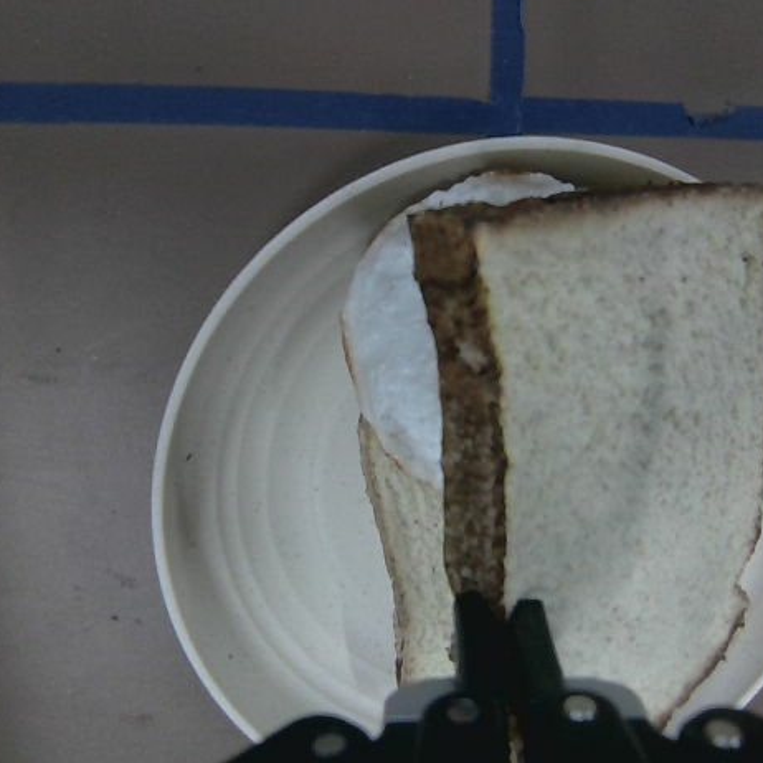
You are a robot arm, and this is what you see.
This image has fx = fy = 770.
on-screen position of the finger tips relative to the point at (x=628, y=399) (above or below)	below
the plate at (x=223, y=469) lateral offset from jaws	7 centimeters left
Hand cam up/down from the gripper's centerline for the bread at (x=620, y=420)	up
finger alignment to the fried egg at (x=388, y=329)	3 centimeters left, 6 centimeters up
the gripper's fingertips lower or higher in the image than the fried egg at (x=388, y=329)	lower
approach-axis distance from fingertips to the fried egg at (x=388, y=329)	4 centimeters
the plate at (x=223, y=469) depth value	21 centimeters
